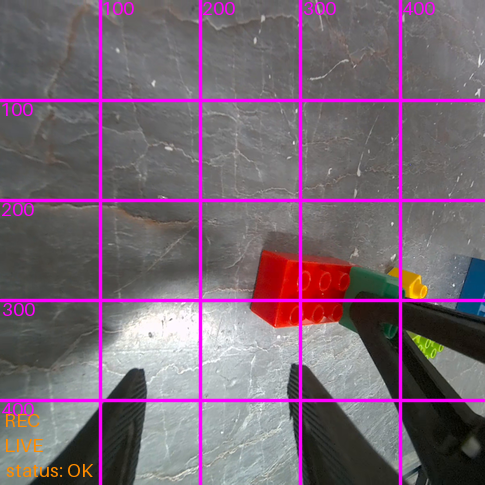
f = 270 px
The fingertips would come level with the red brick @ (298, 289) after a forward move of 4.6 centimeters.
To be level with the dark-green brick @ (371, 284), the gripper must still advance 5.4 centimeters.
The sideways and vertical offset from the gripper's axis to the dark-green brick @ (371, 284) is 8.1 centimeters to the right and 0.1 centimeters up.
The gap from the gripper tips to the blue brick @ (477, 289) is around 35.0 centimeters.
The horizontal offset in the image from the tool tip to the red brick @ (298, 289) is 4.0 centimeters to the right.
